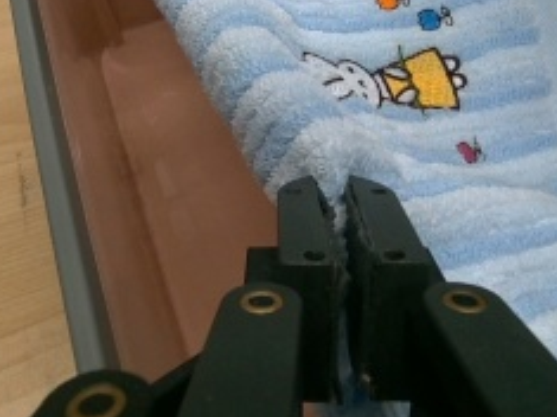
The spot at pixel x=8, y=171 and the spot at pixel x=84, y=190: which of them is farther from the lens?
the spot at pixel x=8, y=171

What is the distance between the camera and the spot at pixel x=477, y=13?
about 18.9 cm

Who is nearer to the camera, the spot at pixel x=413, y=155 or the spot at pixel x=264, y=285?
the spot at pixel x=264, y=285

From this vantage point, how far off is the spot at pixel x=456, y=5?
about 19.0 cm

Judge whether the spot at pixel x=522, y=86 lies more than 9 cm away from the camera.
yep

